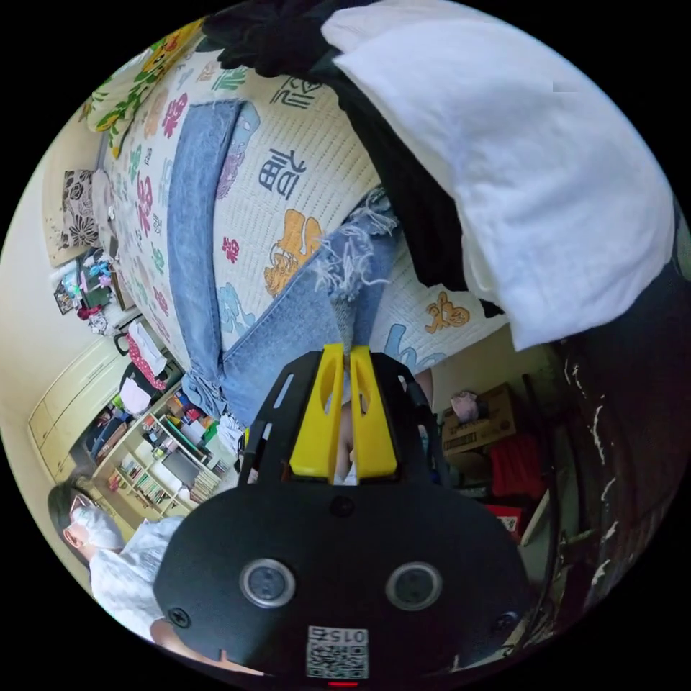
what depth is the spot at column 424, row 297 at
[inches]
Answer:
7.9in
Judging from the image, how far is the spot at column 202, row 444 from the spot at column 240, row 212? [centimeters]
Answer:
253.5cm
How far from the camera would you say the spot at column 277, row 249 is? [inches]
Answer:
9.1in
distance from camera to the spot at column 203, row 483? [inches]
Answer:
59.6in
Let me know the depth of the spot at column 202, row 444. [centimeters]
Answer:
182.2cm
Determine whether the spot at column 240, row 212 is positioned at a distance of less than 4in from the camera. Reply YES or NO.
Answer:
NO
